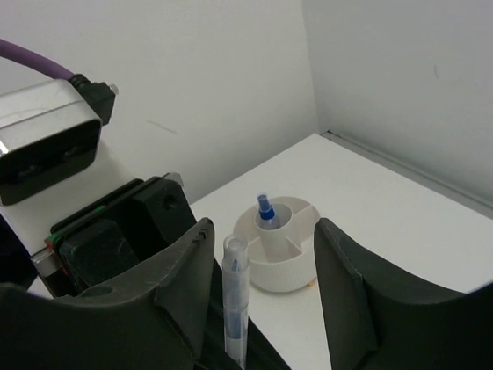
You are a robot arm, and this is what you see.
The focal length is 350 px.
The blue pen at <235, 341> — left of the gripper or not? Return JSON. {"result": true}
